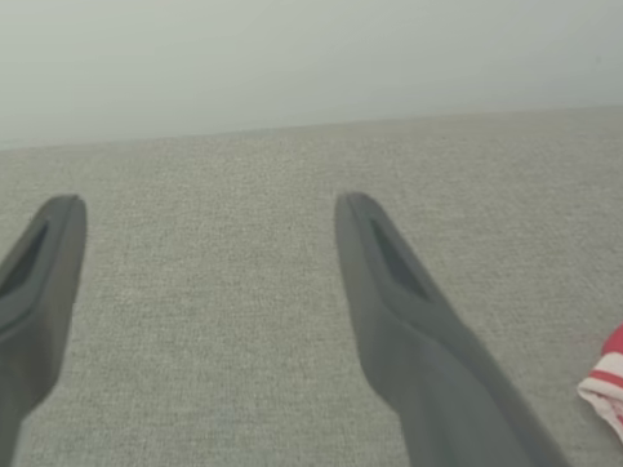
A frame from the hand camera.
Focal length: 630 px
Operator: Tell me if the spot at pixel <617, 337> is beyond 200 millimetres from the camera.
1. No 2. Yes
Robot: 2. Yes
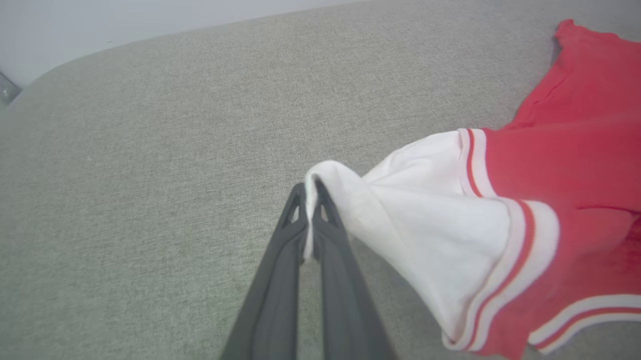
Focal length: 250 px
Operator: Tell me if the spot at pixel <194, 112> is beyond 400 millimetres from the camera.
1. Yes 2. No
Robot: 2. No
